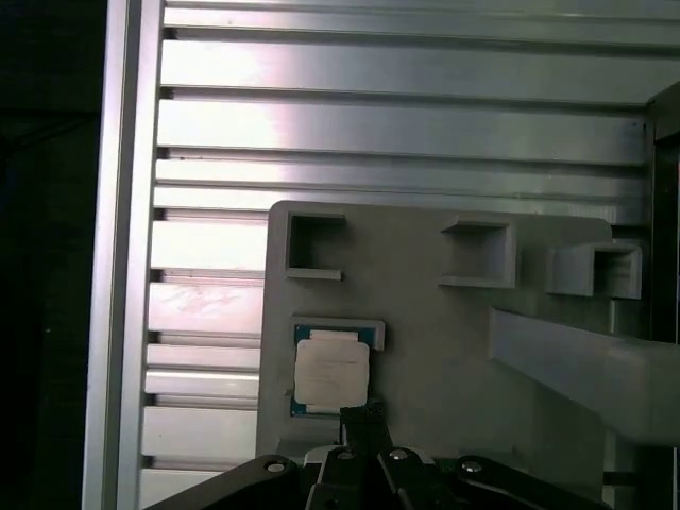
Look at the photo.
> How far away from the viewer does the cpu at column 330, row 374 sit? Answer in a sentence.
I'd say 247 mm.
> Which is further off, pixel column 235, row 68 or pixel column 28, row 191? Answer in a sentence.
Pixel column 28, row 191 is more distant.
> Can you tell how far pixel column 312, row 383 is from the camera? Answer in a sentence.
That's 248 mm.
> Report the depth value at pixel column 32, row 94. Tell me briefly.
Maybe 1114 mm.
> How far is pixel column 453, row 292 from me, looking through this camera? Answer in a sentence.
I'd estimate 264 mm.
